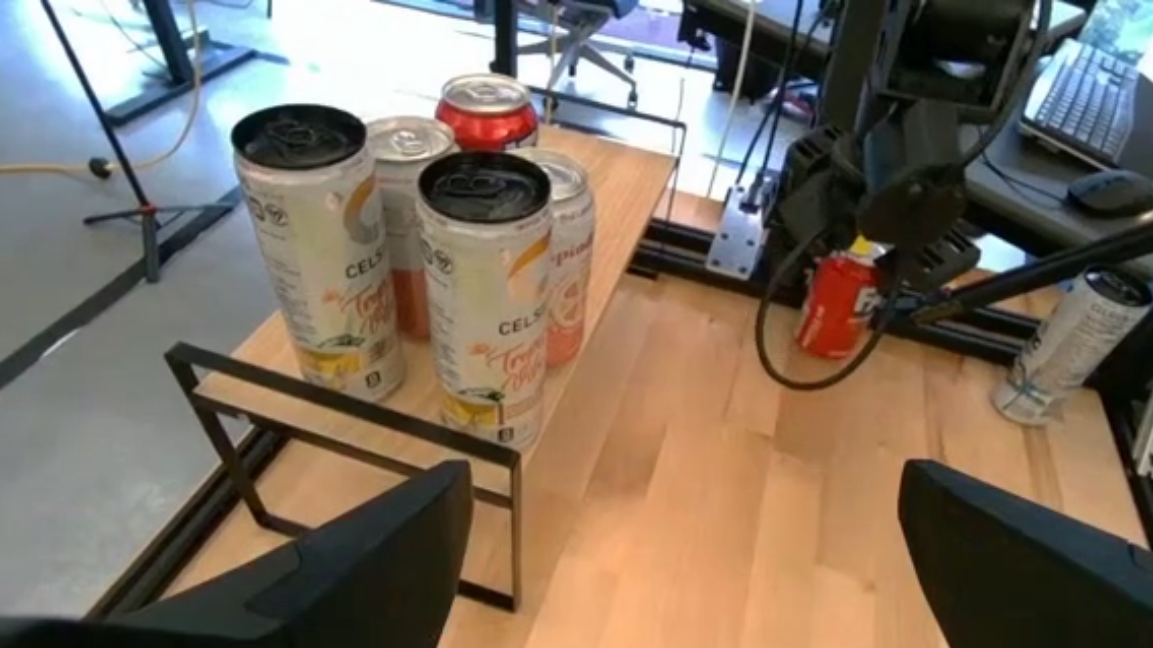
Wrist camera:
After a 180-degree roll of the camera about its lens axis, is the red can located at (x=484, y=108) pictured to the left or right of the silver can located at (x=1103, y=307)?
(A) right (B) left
A
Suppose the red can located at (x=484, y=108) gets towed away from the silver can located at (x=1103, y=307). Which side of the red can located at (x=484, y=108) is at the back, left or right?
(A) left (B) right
B
